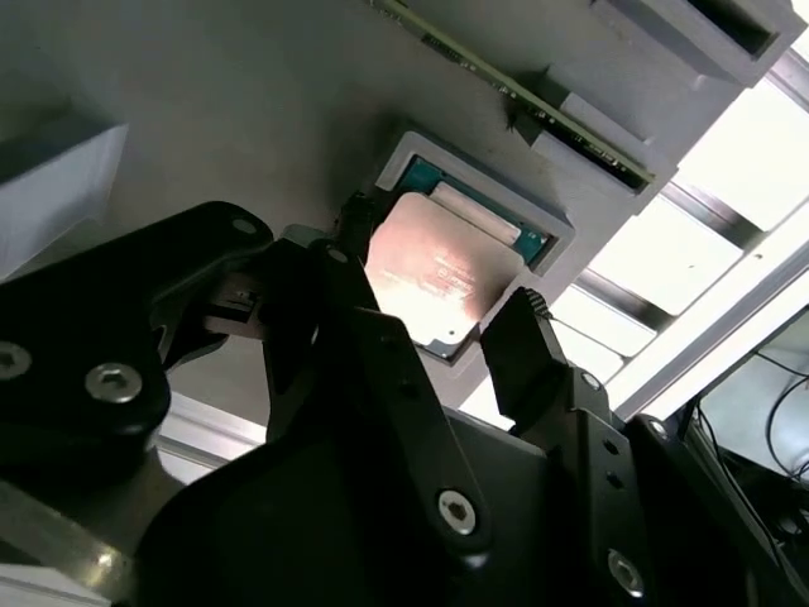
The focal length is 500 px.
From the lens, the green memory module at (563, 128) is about 11.8 centimetres away.
